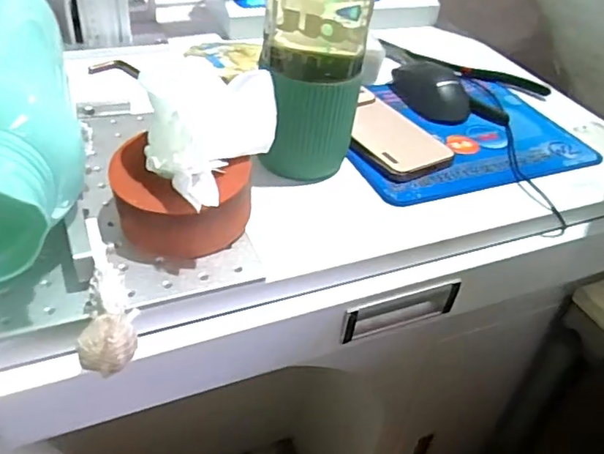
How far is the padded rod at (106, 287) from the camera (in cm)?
35.3
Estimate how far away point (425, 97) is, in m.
0.610
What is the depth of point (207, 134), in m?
0.369
